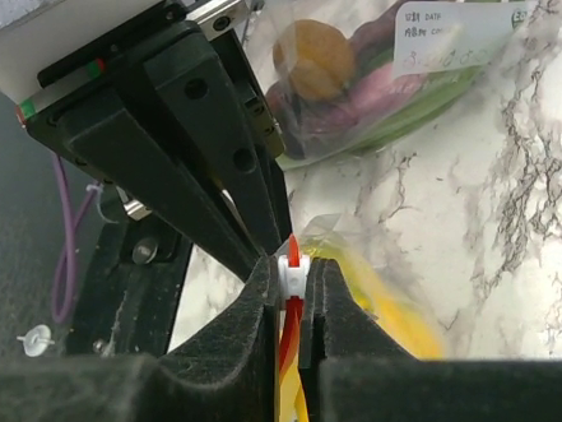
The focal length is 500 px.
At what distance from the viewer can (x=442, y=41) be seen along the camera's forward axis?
0.362 m

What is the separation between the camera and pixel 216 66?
0.504ft

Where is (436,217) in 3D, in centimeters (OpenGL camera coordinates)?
(12.7, -0.5, -40.2)

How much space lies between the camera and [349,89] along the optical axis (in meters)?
0.382

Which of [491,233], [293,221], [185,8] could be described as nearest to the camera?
[185,8]

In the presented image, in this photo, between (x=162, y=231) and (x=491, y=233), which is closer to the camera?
(x=491, y=233)

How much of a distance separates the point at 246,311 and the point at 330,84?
11.80 inches

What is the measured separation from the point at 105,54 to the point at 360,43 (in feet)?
0.852

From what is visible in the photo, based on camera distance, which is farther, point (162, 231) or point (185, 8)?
point (162, 231)

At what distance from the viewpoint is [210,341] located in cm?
8.6

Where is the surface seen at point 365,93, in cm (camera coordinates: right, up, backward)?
(6.5, 9.0, -38.1)

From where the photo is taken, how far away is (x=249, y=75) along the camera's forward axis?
20.4 centimetres

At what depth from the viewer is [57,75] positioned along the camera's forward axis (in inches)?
6.22

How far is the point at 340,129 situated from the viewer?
39.8 cm

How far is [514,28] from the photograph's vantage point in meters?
0.379

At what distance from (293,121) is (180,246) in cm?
19.3

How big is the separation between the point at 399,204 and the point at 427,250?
5.0 cm

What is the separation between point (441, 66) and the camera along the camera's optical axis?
37.4 centimetres

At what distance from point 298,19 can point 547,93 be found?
8.80 inches

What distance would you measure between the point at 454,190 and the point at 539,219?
71mm

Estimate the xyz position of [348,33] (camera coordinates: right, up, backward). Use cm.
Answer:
(5.2, 13.5, -37.8)

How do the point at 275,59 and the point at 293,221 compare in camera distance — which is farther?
the point at 293,221

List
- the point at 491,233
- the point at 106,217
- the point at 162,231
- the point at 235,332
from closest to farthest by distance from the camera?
the point at 235,332 < the point at 491,233 < the point at 162,231 < the point at 106,217
